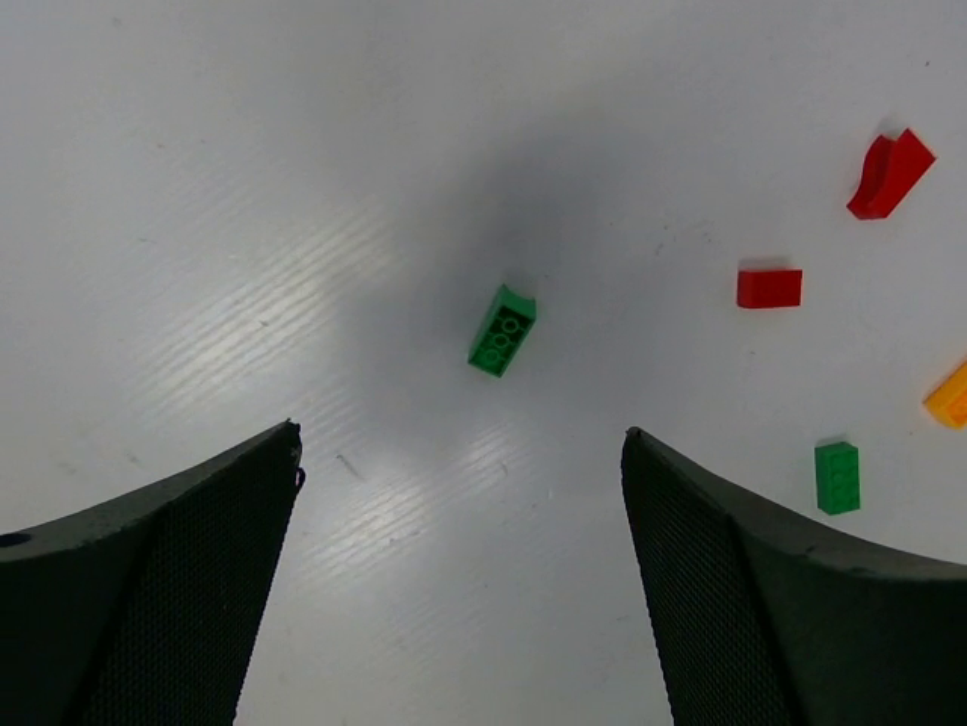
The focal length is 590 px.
The small red lego at pixel (895, 165) — depth in centimeters?
24.3 centimeters
Am I right that the small red lego at pixel (895, 165) is wider than 0.9 centimeters? Write 1 for yes and 0 for no.
1
